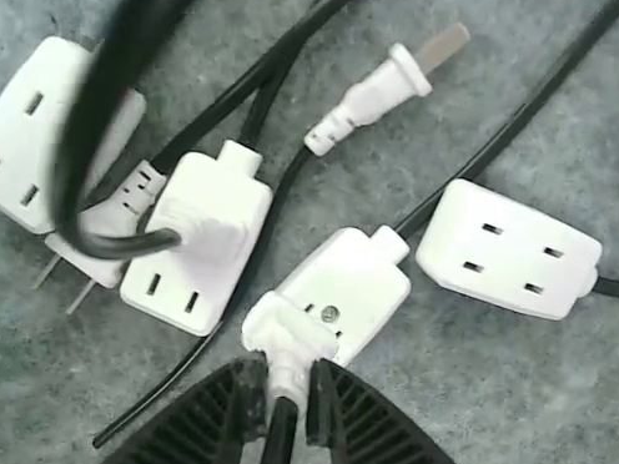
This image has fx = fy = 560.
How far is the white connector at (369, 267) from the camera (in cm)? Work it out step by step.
Physical span ≈ 3.6 cm
Opposite edges: (316, 321), (399, 238)
Span in the image = √((399 - 316)² + (321 - 238)²) = 117 px
Distance = focal length × physical span / span in the image = 560 × 3.6 / 117 = 17.2 cm
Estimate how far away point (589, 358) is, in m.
0.20
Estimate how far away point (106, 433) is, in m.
0.19
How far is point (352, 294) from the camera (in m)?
0.17
